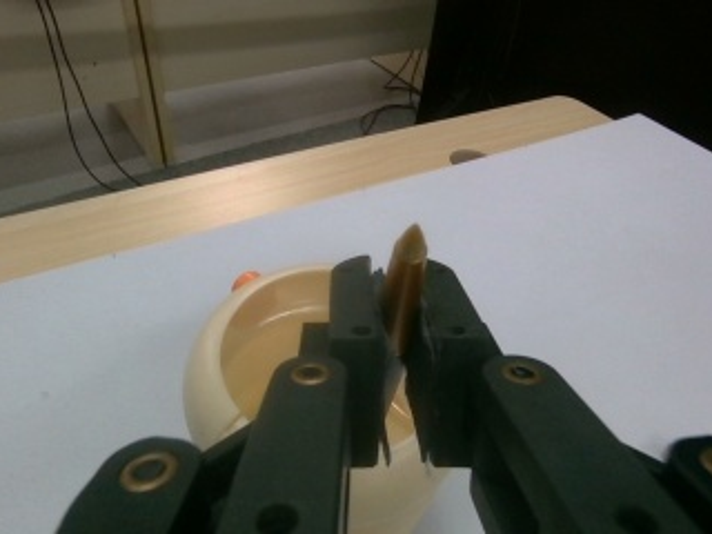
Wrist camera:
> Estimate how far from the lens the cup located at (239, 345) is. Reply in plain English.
Maybe 6.9in.
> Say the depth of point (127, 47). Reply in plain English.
Around 47.4in.
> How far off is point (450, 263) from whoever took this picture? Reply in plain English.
Looks like 13.9in.
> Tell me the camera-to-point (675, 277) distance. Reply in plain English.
14.8in from the camera.
